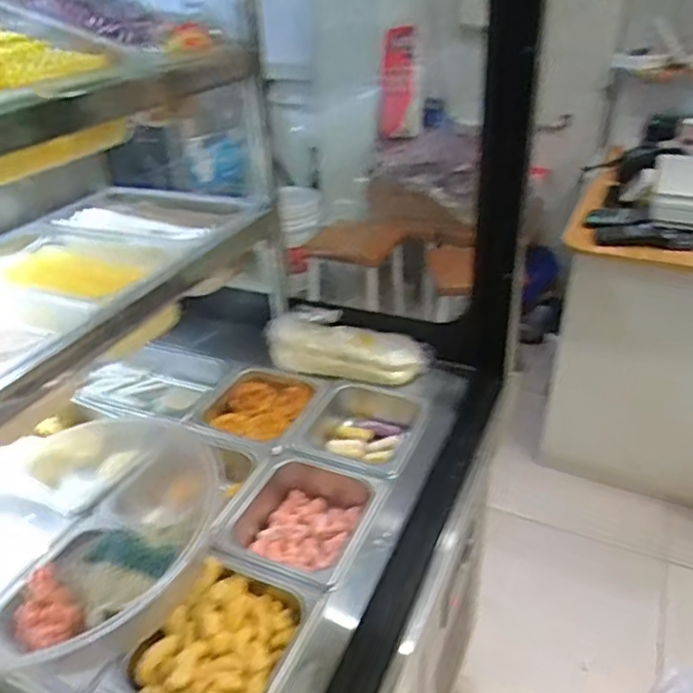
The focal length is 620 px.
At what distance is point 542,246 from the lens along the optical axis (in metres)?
2.10

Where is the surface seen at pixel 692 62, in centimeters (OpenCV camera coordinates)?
(90.6, -74.3, 161.9)

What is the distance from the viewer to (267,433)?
34.74 inches

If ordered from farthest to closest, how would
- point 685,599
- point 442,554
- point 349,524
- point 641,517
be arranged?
1. point 641,517
2. point 685,599
3. point 442,554
4. point 349,524

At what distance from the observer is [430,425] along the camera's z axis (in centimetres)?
92.7

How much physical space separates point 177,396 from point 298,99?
1.77m

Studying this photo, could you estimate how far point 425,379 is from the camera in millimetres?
941

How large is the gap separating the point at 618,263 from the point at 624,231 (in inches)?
4.25

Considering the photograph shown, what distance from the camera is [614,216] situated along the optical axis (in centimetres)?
147.2

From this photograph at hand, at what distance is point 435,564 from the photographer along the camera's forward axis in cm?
92.5

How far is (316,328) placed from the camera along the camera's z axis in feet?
3.24

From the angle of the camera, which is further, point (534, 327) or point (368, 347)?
point (534, 327)

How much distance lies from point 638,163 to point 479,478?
97.2 cm

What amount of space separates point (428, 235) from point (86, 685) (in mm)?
2024

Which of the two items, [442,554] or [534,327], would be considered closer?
[442,554]

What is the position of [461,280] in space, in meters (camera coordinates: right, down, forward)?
(0.371, -0.211, 1.989)

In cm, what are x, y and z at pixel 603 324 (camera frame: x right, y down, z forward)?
(61.3, -5.2, 147.3)

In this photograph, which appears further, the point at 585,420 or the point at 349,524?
the point at 585,420

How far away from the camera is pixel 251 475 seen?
81.1 cm

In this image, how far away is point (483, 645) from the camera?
1.35 m

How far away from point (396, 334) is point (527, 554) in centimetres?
93.7

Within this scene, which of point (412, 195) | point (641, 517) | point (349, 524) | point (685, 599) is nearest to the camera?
point (349, 524)

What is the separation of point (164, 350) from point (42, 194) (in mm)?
317
